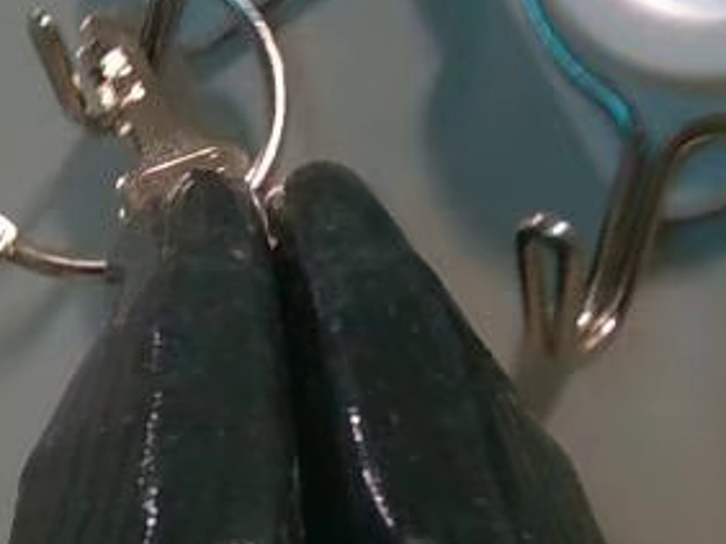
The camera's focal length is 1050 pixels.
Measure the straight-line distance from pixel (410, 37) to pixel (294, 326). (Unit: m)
0.046
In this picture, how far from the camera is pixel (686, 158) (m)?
0.094
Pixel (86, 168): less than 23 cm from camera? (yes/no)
Yes
